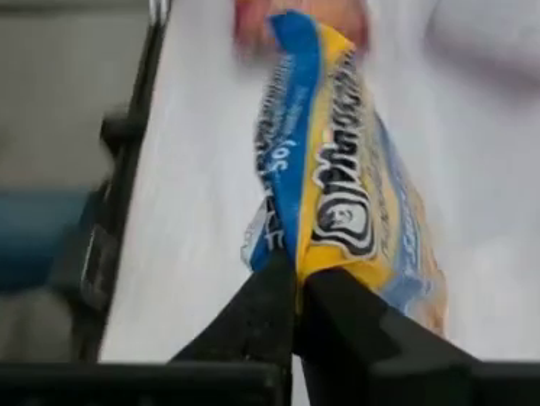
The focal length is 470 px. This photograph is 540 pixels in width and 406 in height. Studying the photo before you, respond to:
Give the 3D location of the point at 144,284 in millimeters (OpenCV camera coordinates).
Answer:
(-93, 60, 343)

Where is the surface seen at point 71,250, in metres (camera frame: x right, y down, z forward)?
(-0.134, 0.032, 0.310)

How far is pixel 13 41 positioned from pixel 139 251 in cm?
186.8

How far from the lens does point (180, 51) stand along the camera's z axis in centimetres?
47.3

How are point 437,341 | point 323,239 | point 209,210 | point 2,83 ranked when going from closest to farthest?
point 437,341 < point 323,239 < point 209,210 < point 2,83

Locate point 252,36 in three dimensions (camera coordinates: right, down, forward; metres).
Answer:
(-0.017, -0.155, 0.432)

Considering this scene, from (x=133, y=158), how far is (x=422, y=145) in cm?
24.8

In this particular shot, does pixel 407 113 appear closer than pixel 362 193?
No

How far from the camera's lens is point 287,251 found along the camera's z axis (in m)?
0.101

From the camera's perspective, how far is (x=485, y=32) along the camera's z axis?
42.2cm

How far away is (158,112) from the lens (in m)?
0.429

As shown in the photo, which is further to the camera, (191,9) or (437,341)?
(191,9)

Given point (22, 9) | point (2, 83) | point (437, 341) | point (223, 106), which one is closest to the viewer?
point (437, 341)

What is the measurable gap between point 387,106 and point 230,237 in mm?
188

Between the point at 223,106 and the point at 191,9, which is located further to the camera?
the point at 191,9

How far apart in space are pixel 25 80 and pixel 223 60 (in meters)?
1.542

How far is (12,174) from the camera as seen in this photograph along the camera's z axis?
145.5cm

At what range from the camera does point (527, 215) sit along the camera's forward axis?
1.200 ft

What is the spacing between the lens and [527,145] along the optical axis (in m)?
0.399

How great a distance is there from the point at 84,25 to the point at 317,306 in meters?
2.059

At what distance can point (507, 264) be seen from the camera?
347mm

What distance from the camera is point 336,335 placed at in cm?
7.1

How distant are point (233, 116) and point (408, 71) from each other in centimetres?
17.3
